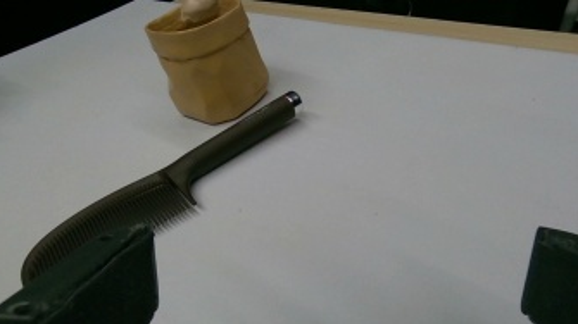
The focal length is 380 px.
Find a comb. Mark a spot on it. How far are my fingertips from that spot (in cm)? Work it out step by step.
Where the fingertips would meet: at (331, 228), depth ≈ 11.2 cm
Comb: at (169, 185), depth ≈ 25.0 cm
Forward = object depth - fingertip depth = 25.0 - 11.2 = 13.8 cm
Right of the fingertips ≈ -9.6 cm
Down from the fingertips ≈ -2.1 cm
Distance = √(forward² + right² + down²) = √(13.8² + (-9.6)² + (-2.1)²) = 16.9 cm
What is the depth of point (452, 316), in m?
0.166
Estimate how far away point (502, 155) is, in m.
0.233
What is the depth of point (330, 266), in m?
0.195
